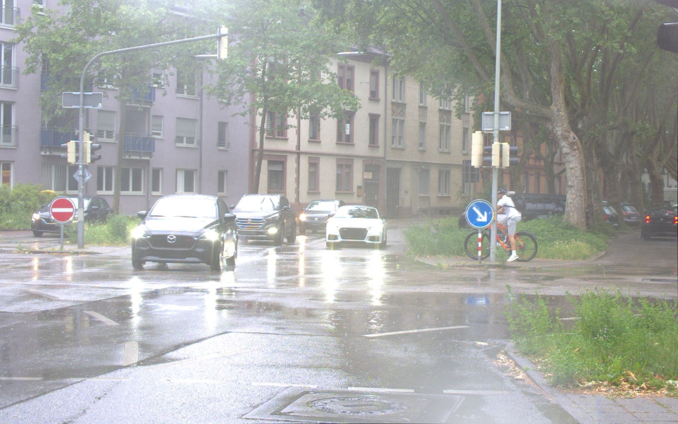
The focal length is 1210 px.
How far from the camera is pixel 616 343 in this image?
1038 cm

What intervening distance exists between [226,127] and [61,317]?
40810 millimetres

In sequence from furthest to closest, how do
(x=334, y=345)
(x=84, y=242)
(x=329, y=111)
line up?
(x=329, y=111) → (x=84, y=242) → (x=334, y=345)

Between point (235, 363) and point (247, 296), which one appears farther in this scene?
point (247, 296)

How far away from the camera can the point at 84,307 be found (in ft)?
98.1

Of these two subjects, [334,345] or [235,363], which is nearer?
[235,363]

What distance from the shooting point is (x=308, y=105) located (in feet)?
222

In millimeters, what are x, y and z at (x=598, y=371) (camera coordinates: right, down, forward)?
(2079, 1290, 9624)

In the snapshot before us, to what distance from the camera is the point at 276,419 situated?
7942mm

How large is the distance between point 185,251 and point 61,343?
8.29m

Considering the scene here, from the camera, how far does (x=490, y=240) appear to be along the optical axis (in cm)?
2763

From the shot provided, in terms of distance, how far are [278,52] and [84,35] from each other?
41.6 ft

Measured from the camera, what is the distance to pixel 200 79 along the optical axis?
2209 inches

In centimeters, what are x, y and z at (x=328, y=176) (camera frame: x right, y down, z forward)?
(-57, -207, 7953)

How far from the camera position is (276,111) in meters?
66.9

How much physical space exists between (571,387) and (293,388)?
213cm

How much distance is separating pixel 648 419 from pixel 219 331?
17.3 feet

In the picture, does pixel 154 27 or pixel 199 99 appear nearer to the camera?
pixel 154 27

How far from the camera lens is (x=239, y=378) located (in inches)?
372

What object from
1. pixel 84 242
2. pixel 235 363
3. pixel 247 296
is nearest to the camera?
pixel 235 363

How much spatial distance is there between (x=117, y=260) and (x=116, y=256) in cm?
18

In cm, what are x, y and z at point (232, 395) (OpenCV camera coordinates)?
(-75, 135, 875)

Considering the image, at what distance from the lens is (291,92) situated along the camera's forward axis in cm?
6374
